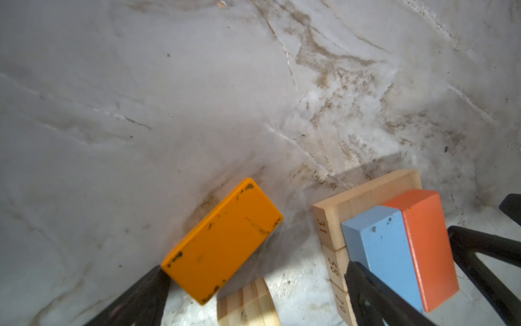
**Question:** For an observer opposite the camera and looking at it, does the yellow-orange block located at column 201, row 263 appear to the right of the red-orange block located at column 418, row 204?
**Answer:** yes

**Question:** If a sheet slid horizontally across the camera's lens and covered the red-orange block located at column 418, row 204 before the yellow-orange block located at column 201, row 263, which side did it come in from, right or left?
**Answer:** right

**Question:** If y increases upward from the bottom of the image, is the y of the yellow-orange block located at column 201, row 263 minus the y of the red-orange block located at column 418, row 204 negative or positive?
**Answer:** negative

